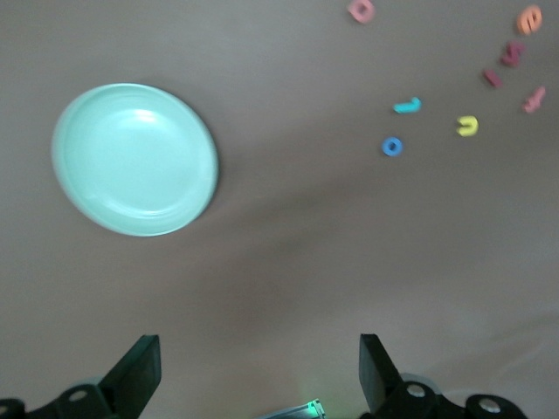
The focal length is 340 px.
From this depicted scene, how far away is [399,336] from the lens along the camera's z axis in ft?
1.925

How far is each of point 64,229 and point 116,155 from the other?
0.456 feet

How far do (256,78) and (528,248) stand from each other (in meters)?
0.502

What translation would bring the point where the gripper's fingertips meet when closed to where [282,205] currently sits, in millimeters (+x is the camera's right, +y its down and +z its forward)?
(11, -73, 325)

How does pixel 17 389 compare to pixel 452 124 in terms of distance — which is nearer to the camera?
pixel 452 124

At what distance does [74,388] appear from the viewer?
0.104 meters

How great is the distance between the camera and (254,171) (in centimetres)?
46.9

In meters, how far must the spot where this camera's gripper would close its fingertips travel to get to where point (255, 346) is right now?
0.442

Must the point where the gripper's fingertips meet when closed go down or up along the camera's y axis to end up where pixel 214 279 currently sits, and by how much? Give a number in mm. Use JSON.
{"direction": "down", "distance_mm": 40}

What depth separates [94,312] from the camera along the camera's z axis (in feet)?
1.733

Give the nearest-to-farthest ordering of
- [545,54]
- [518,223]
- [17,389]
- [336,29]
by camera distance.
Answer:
[336,29] → [545,54] → [518,223] → [17,389]

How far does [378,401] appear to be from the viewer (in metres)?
0.119

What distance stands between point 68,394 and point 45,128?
43.7 cm

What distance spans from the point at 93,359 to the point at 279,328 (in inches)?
12.42

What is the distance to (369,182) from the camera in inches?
19.12

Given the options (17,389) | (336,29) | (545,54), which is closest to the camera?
(336,29)

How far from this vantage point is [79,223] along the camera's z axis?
47.7 cm

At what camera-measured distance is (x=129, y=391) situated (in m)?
0.121

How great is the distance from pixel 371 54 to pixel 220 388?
588mm

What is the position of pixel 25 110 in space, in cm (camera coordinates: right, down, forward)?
(-32.2, -12.9, 42.1)

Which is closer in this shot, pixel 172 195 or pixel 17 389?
pixel 172 195

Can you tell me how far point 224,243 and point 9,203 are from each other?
29.7 cm

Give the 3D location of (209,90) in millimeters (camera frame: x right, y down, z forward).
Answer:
(-93, -156, 428)

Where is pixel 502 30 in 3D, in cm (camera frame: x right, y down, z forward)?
(28.1, -23.4, 42.7)

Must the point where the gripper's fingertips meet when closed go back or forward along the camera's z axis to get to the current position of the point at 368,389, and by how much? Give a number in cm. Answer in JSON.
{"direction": "back", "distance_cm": 3.0}

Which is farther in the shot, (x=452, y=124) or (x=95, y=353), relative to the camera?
(x=95, y=353)

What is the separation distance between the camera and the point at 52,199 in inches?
18.21
